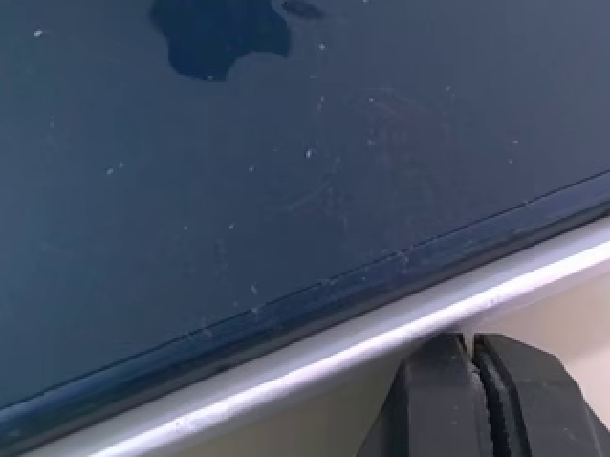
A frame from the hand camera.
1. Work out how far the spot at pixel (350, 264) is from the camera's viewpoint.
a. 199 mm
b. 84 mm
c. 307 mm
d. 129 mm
b
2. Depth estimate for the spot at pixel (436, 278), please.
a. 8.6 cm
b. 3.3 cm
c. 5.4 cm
a
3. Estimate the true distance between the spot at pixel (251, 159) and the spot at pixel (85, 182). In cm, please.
1.8 cm
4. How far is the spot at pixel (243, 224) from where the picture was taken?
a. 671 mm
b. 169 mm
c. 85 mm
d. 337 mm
c
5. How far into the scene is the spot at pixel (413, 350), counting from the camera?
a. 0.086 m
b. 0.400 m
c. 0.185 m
a
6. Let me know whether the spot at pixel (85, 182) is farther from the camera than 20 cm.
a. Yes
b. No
b
